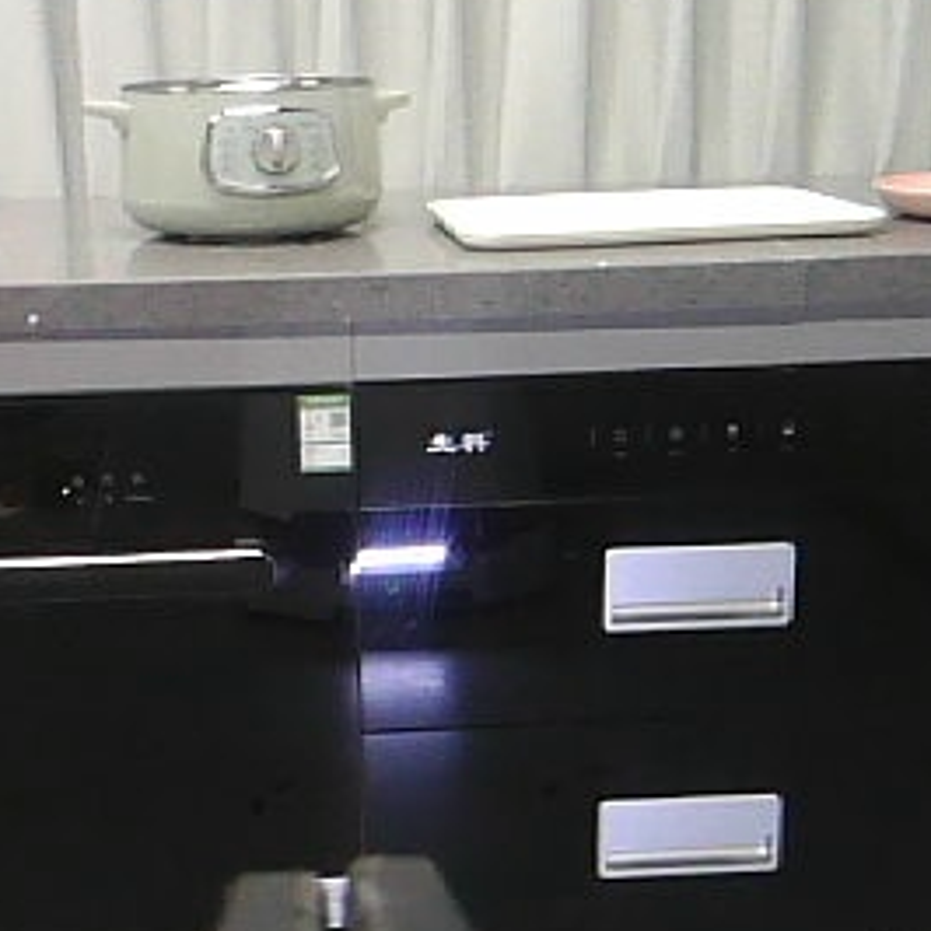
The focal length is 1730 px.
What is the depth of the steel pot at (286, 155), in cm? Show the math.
True size ≈ 23.4 cm
Edge pixels: (124, 155), (379, 155)
Size in the image = 379 - 124 = 255 px
Distance = focal length * true size / size in the image = 1730 * 23.4 / 255 = 158.8 cm
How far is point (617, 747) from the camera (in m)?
1.504
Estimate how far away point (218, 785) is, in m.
1.489
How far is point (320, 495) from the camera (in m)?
1.408
